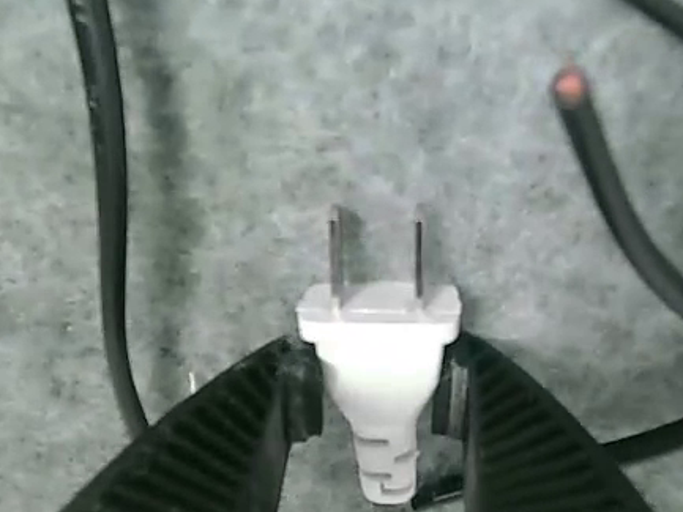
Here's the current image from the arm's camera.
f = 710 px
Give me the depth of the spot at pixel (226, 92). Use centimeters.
10.2 centimetres.
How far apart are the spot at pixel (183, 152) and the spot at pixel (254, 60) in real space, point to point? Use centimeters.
1.8 centimetres.
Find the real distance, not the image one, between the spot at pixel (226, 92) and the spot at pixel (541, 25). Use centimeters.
4.5 centimetres.
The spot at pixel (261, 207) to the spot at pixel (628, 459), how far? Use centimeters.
7.6 centimetres.
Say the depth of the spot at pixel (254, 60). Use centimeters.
9.9 centimetres.
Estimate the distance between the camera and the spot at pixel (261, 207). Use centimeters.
11.0 centimetres.
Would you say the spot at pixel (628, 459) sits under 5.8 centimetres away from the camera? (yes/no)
No.
